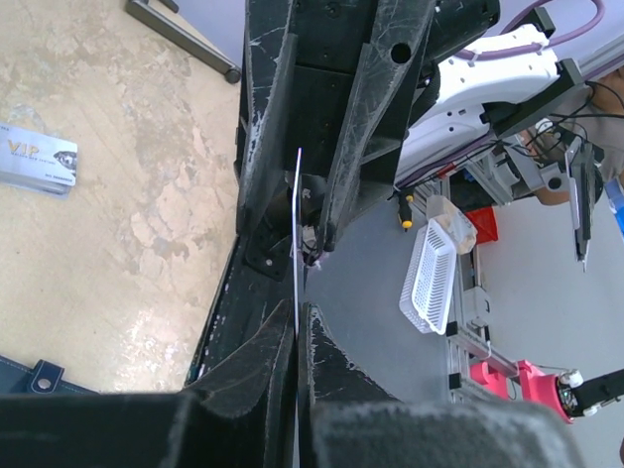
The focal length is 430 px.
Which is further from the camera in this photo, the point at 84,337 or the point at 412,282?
the point at 412,282

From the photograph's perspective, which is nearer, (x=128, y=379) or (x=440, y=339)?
(x=128, y=379)

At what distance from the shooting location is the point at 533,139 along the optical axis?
0.825m

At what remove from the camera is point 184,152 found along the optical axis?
60.3 cm

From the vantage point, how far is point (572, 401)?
3.043 ft

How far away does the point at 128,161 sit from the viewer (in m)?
0.534

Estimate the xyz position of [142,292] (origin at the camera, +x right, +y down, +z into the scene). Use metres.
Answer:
(-0.189, 0.065, 0.479)

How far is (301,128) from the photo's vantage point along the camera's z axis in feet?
0.658

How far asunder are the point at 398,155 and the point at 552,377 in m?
0.993

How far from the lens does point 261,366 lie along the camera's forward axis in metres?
0.086

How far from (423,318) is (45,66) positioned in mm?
684

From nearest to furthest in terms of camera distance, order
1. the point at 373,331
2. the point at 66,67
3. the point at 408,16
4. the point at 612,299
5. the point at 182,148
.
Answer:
the point at 408,16 → the point at 66,67 → the point at 182,148 → the point at 373,331 → the point at 612,299

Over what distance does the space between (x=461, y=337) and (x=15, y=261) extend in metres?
0.800

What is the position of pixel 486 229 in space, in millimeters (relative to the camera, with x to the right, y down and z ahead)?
(1196, -30, 2882)

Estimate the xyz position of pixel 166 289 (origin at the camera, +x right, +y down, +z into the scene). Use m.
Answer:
(-0.170, 0.064, 0.501)

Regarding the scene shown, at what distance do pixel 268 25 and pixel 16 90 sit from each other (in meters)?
0.442

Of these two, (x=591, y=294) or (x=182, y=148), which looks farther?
(x=591, y=294)

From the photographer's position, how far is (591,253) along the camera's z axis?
8.060ft

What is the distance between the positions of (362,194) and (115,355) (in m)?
0.358

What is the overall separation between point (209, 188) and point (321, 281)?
8.85 inches

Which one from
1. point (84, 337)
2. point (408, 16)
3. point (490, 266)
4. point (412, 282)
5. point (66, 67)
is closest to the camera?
point (408, 16)

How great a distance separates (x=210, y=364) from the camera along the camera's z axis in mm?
497

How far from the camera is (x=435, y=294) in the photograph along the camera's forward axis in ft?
2.776
